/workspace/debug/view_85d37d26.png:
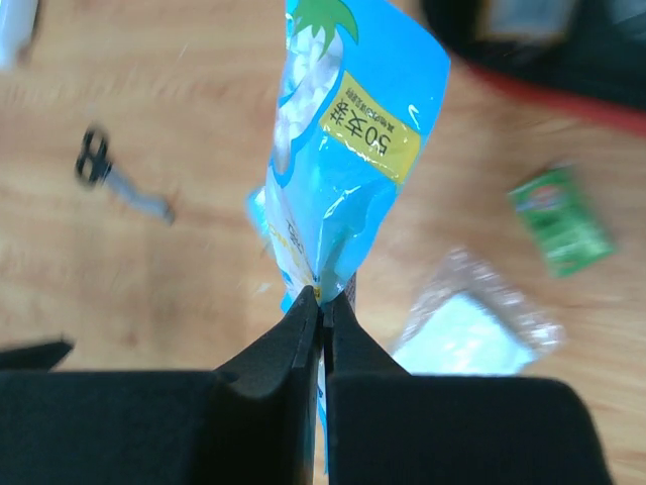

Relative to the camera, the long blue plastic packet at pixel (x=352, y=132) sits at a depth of 0.12 m.
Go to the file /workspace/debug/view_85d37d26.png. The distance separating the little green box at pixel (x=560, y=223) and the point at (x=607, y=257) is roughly 0.04 m.
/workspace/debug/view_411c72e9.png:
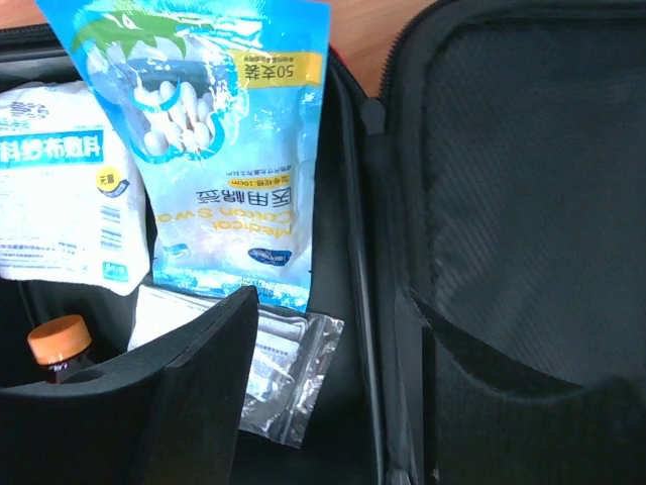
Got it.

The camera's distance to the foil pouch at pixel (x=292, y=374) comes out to 0.27 m.
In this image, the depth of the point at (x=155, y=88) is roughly 0.17 m.
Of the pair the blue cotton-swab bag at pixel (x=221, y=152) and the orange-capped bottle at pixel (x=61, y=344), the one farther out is the orange-capped bottle.
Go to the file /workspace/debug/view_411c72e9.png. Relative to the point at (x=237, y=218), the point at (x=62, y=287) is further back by 0.06 m.
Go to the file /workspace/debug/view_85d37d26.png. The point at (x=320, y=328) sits 0.11 m from the camera.
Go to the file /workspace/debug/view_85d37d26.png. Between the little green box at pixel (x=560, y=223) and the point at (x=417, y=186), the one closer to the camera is the little green box at pixel (x=560, y=223).
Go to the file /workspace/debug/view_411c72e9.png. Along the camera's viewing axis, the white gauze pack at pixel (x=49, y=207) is 0.24 m out.
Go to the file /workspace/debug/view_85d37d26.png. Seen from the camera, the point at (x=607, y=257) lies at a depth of 0.25 m.
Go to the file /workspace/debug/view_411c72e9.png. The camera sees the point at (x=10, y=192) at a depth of 0.23 m.
